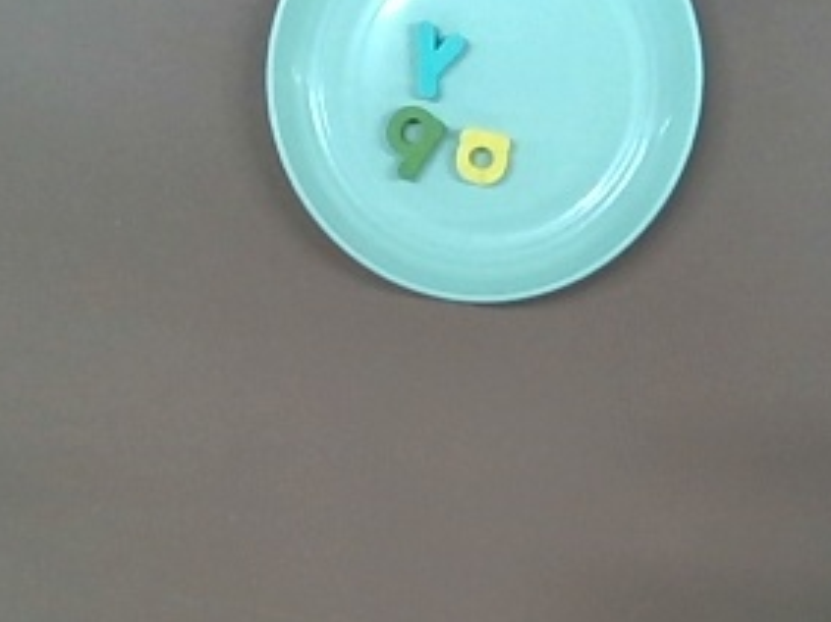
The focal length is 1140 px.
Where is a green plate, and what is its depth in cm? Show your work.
Pixel: (593, 16)
Opposite edges: (266, 76), (702, 76)
Size in pixels = 702 − 266 = 436 px
Actual size ≈ 19.8 cm
Distance from the camera = focal length × actual size ÷ size in pixels = 1140 × 19.8 ÷ 436 = 51.8 cm
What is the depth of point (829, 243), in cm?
55.3
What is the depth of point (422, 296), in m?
0.57
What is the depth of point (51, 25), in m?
0.55
